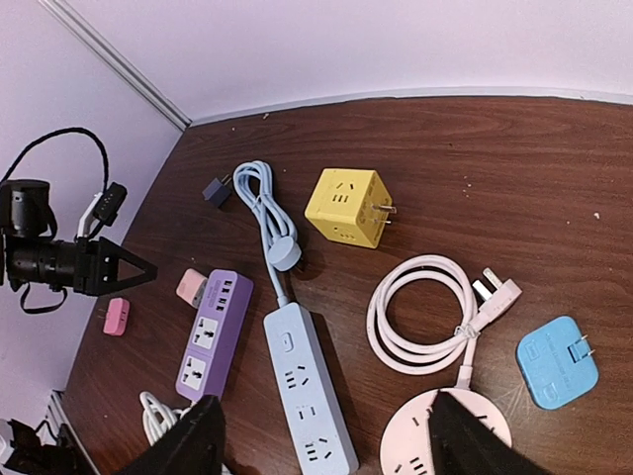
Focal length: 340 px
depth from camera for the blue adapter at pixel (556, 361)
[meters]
It's roughly 0.199 metres from the lens.
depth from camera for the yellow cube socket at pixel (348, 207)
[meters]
It's roughly 0.306 metres from the lens.
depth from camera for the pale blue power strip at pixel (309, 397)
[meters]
It's roughly 0.271 metres from the lens.
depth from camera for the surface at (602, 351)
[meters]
It's roughly 0.193 metres from the lens.
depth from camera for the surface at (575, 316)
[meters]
It's roughly 0.218 metres from the lens.
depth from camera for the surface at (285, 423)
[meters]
It's roughly 0.297 metres from the lens.
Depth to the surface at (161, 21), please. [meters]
0.459 metres.
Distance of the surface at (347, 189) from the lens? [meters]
0.317 metres.
